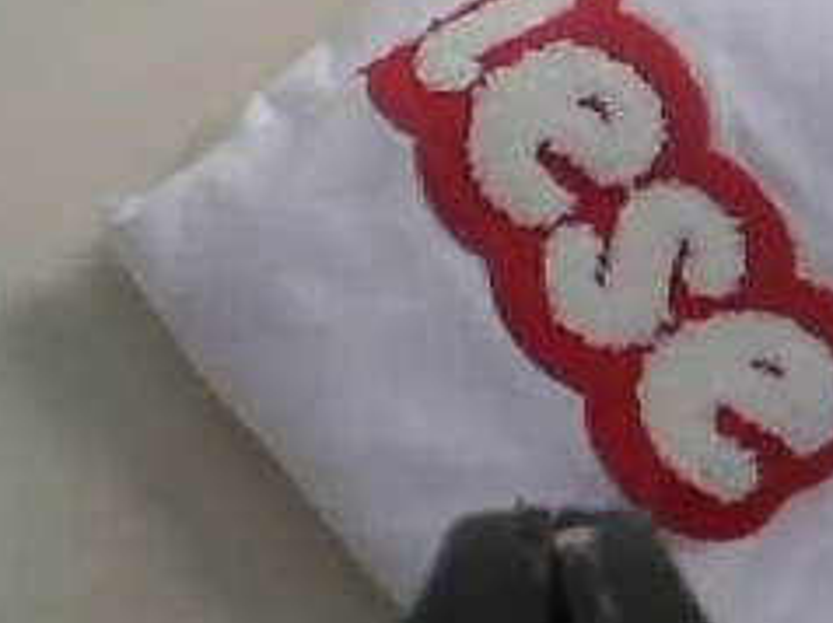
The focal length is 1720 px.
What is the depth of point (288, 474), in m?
0.394
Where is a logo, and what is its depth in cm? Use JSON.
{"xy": [729, 379], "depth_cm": 38.2}
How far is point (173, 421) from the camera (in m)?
0.399
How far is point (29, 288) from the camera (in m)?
0.411
